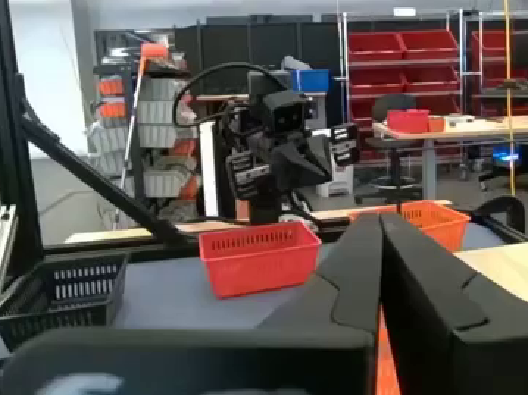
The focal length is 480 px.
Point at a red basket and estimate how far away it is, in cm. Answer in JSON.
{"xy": [261, 257], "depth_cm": 58.3}
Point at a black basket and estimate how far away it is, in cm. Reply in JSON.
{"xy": [68, 294], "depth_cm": 58.7}
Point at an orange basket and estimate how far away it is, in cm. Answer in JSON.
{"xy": [443, 228], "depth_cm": 66.4}
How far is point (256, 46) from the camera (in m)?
4.296
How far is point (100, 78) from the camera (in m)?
2.570
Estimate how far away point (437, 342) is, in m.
0.065
